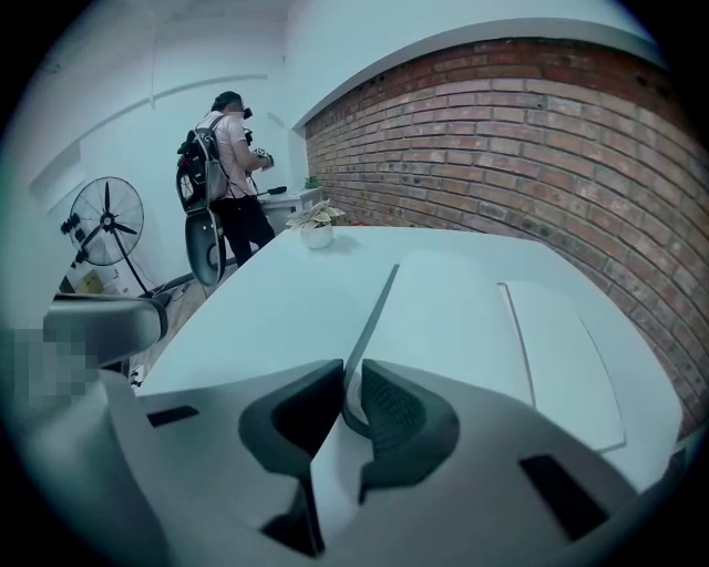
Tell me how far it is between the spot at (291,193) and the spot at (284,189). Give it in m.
0.195 metres
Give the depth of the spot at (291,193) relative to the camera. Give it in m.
1.165 metres
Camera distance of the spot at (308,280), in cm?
23.0 centimetres
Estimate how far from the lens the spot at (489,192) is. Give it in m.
0.458 metres
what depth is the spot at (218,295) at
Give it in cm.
20.8 centimetres
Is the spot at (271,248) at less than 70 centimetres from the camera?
yes
